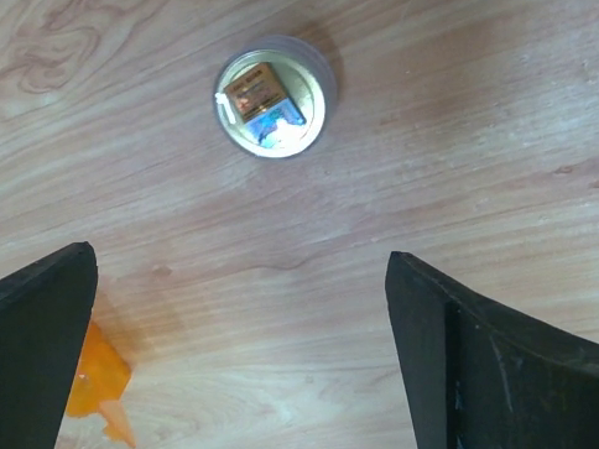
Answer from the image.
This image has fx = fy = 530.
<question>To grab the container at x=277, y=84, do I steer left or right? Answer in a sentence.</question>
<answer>Compared with the jaws, the container at x=277, y=84 is off to the right.</answer>
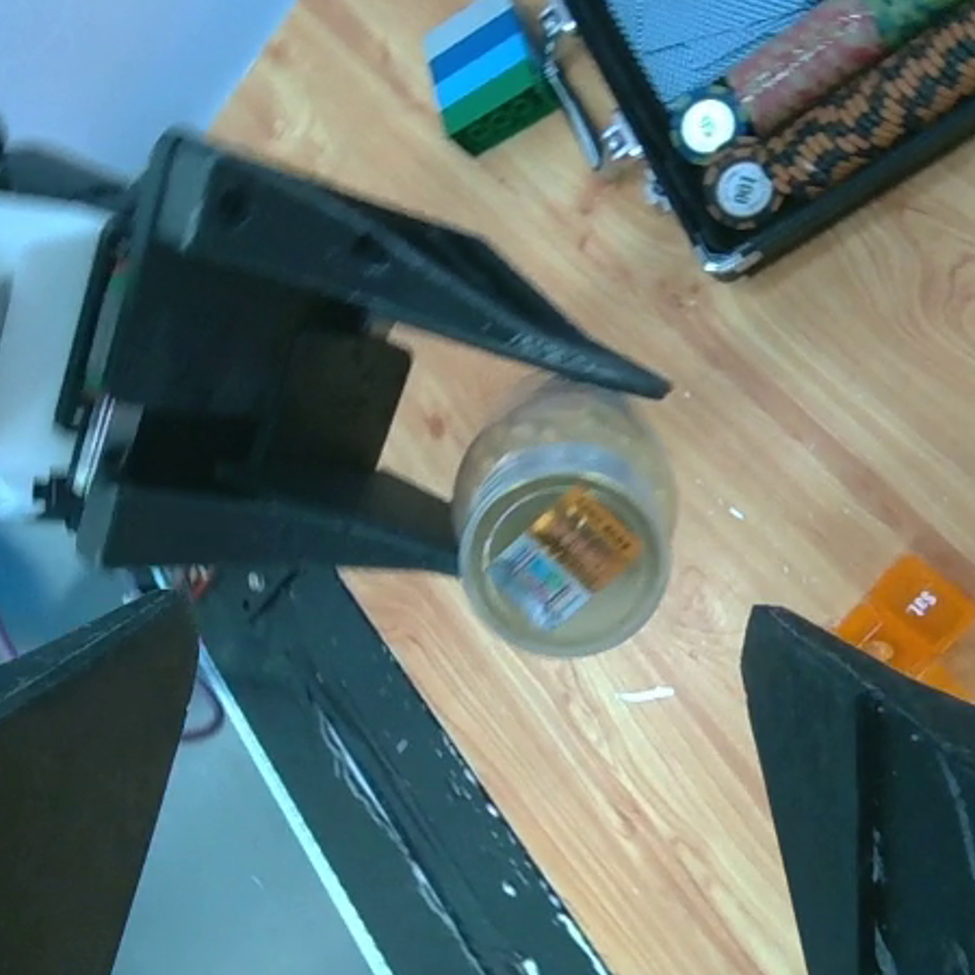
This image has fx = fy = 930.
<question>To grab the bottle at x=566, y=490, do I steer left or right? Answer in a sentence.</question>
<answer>Compared with the jaws, the bottle at x=566, y=490 is off to the right.</answer>
